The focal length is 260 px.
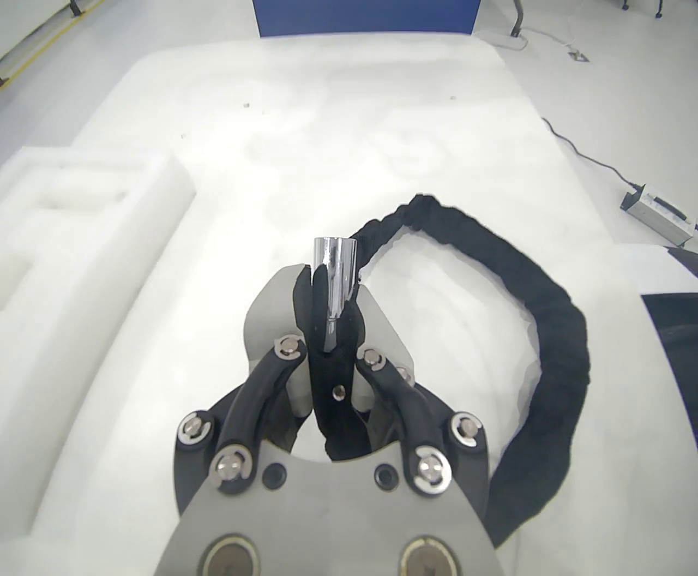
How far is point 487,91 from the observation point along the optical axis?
0.326 meters

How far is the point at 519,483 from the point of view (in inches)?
5.20

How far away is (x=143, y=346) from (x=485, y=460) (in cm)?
22.2

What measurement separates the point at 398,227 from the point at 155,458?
0.771 feet

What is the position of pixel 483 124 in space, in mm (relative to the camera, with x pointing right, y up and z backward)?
(176, 199, -297)

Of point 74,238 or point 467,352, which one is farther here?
point 74,238

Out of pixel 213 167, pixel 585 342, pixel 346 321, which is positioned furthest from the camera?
pixel 213 167

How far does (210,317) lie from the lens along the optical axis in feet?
0.655

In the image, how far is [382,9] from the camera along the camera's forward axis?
42.9 cm

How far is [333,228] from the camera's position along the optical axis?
0.770ft

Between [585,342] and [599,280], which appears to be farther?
[599,280]

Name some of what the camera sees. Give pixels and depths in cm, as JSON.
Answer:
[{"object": "lock", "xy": [333, 285], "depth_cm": 11.6}]

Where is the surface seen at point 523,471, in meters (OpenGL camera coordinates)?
(0.103, -0.098, -0.135)

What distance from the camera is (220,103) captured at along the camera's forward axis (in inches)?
13.15

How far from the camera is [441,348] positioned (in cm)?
18.2

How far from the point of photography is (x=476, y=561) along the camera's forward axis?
0.044m

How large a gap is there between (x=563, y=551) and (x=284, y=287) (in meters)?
0.209

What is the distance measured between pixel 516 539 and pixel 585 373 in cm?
10.3
